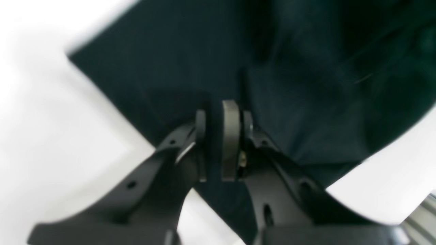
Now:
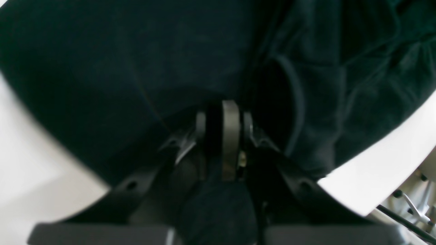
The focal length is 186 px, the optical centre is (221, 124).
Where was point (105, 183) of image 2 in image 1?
hidden
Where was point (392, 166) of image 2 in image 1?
out of view
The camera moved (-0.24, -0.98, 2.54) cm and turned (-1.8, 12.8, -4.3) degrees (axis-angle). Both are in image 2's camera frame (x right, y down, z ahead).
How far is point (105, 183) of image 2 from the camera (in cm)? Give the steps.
Same point in image 1: hidden, so can't triangulate
Estimated depth: about 11.9 cm
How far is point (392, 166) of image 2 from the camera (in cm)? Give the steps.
Same point in image 1: out of view, so can't triangulate
Estimated depth: about 20.1 cm
